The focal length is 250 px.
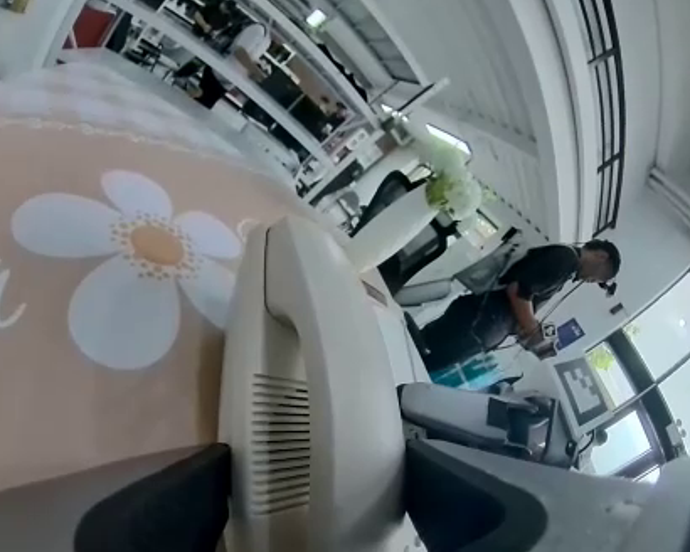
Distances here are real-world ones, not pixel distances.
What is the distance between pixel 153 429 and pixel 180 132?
1.187 feet

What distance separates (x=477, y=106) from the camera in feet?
9.255

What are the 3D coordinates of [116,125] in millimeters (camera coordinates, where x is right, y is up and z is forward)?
(-225, 166, 189)

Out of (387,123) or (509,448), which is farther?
(387,123)

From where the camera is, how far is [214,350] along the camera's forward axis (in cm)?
13.6

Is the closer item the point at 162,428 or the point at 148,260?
the point at 162,428

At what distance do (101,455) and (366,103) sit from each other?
5.926 feet

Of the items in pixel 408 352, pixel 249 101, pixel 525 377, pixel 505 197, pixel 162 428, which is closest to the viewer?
pixel 162 428

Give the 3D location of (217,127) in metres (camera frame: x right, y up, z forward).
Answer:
(-0.870, 1.094, 1.599)

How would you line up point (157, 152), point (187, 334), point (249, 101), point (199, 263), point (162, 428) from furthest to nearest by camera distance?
point (249, 101), point (157, 152), point (199, 263), point (187, 334), point (162, 428)

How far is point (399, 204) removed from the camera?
1.425 ft

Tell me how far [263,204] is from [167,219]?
0.579 ft

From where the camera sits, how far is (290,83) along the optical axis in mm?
1825

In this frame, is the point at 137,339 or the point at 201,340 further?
the point at 201,340

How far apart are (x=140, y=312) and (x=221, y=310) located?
56 millimetres

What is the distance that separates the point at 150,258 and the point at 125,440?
4.41 inches

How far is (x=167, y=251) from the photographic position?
0.505 feet

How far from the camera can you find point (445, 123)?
361.1 centimetres

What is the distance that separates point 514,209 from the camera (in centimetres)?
388.1

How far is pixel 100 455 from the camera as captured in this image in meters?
0.056

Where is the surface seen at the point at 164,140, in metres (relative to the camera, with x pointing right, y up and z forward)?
(-0.203, 0.165, 0.242)

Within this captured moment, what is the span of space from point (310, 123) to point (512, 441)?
2557 millimetres

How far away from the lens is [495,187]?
4006 millimetres
